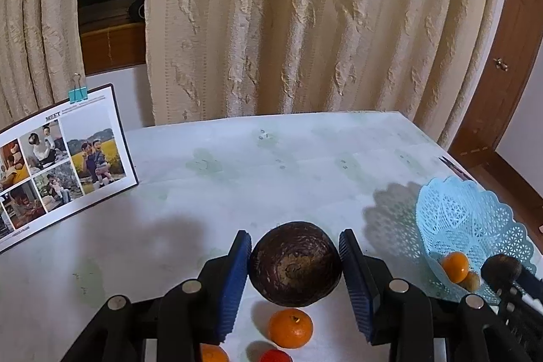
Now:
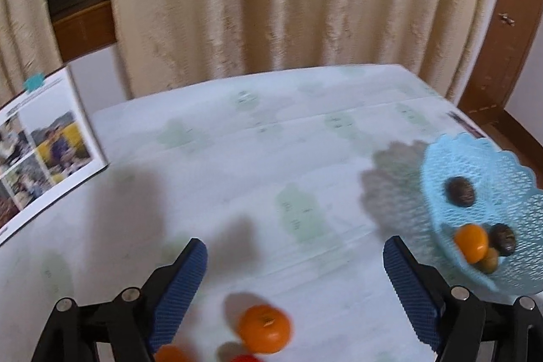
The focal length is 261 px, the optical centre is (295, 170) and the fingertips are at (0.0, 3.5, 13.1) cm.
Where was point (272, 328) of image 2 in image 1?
[299, 325]
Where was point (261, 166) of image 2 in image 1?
[282, 198]
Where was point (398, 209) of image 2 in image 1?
[395, 239]
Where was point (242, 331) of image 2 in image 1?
[271, 330]
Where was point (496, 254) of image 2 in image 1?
[477, 277]
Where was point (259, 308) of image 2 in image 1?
[288, 310]
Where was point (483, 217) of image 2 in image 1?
[466, 247]
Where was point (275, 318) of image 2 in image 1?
[301, 317]
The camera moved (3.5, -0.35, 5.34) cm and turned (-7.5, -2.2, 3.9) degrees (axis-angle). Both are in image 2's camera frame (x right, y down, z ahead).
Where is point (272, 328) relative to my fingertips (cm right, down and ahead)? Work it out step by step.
Match in image 1: (299, 325)
Lens distortion: large, but it mostly cancels out here
With the camera's turn undone = (299, 325) rotated by (7.5, 2.2, -3.9) degrees = (317, 281)
Disparity in y = 281 - 328 = -47 px
Pixels from centre = 281 - 170 = 111 px
Depth = (focal length · move down - pixels from centre · move ahead) / disparity = (261 · (-0.35) - 111 · 5.34) / (-47) = (-91.35 - 592.74) / (-47) = -684.09 / (-47) = 14.6 cm
Right of the camera ≈ -1.5 cm
Down from the camera ≈ 10.2 cm
Offset = (right, down, depth) - fingertips = (-1.5, 10.2, 14.6) - (0.0, 3.5, 13.1) = (-1.5, 6.7, 1.5) cm
Between the fingers? no
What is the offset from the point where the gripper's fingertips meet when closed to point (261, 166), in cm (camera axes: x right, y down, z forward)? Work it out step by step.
Match in image 1: (282, 198)
Lens distortion: small
With the camera's turn undone = (282, 198) rotated by (7.5, 2.2, -3.9) degrees = (293, 164)
Disparity in x = 293 - 261 = 32 px
Pixels from centre = 293 - 295 = -2 px
Depth = (focal length · move right - pixels from centre · move ahead) / disparity = (261 · 3.5 - (-2) · 5.34) / 32 = (913.5 - (-10.68)) / 32 = 924.18 / 32 = 28.9 cm
Right of the camera = (x - centre x) · depth / focal length = (261 - 295) · 28.9 / 261 = -3.8 cm
Down from the camera = (y - centre y) · depth / focal length = (166 - 170) · 28.9 / 261 = -0.4 cm
Offset = (right, down, depth) - fingertips = (-3.8, -0.4, 28.9) - (0.0, 3.5, 13.1) = (-3.8, -3.9, 15.8) cm
Between the fingers? no
